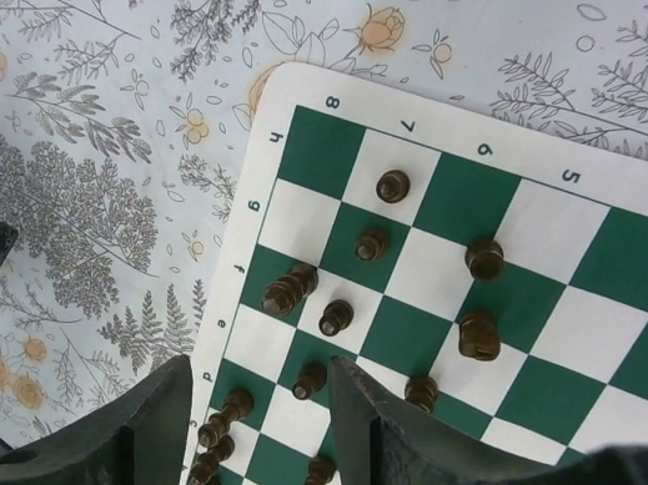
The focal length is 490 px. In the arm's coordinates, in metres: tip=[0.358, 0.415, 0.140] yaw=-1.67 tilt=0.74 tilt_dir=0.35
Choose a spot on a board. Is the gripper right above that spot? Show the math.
Board: pixel (569, 387)
Going straight down, the gripper lands at: (345, 294)
Offset right in the picture ≈ 0.109 m
Offset up in the picture ≈ -0.038 m
Picture right, in the arm's axes = (cos(yaw), sin(yaw)) = (cos(-1.67), sin(-1.67)) = (-0.099, -0.995)
Picture up, in the arm's axes = (-sin(yaw), cos(yaw)) = (0.995, -0.099)
Move = offset right × picture right + offset up × picture up = 0.109 × (-0.099, -0.995) + (-0.038) × (0.995, -0.099) = (-0.049, -0.105) m
New position = tip + move = (0.358, 0.415) + (-0.049, -0.105) = (0.309, 0.310) m
Length of the move = √((-0.049)² + (-0.105)²) = 0.116 m
Lined up (within 0.02 m)? 0.116 ≥ 0.02, so no
